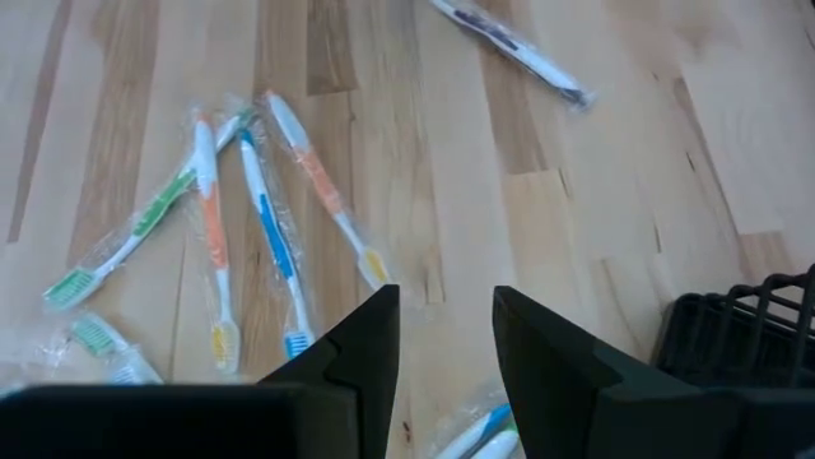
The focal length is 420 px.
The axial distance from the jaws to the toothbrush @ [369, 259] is 141mm.
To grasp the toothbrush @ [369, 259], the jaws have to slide left.
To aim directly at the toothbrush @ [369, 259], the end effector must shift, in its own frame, down.
